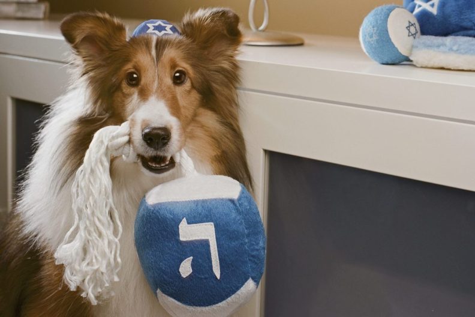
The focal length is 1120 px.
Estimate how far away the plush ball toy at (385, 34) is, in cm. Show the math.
Endpoints: (358, 34), (420, 34)
Actual size ≈ 7.3 cm
Apparent size = 420 − 358 = 62 px
Depth = focal length × actual size ÷ apparent size = 1120 × 7.3 ÷ 62 = 131.9 cm
